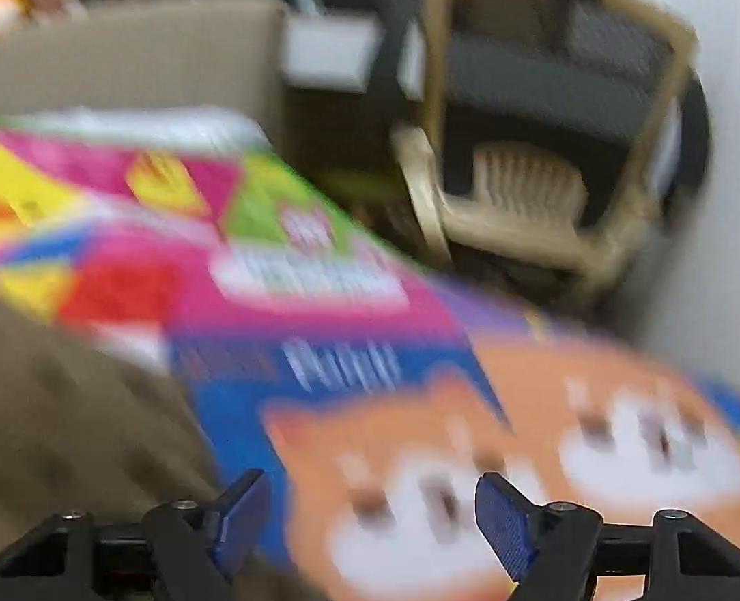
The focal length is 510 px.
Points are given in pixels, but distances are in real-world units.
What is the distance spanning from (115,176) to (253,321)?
474mm

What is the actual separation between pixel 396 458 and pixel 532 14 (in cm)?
75.0

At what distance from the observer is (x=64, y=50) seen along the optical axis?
114.8 cm

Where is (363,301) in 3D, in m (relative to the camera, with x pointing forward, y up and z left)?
(0.353, -0.001, 0.004)

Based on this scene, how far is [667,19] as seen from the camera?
602 mm

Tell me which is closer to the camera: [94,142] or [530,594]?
[530,594]

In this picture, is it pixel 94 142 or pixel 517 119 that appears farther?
pixel 517 119

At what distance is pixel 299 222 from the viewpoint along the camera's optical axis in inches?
29.78

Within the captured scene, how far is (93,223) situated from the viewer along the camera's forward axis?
0.450 metres

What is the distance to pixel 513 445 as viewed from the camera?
0.782ft

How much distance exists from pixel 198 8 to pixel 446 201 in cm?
82.1

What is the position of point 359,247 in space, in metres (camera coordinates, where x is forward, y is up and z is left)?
(0.770, 0.080, 0.016)

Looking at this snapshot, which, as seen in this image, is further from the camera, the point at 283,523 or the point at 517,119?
the point at 517,119

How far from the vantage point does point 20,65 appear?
3.857ft

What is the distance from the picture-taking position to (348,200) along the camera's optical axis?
4.685 feet

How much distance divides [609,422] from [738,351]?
1.588 feet

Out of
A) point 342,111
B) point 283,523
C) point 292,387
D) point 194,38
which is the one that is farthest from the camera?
point 342,111

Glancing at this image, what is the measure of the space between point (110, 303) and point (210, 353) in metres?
0.101

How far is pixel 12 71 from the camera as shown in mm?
1186

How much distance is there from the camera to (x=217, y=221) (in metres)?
0.678

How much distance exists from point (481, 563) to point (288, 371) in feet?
0.478

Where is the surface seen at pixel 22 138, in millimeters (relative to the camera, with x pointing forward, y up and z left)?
(557, 242, 477)

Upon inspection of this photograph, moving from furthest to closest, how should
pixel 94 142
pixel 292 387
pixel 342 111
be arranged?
pixel 342 111 > pixel 94 142 > pixel 292 387
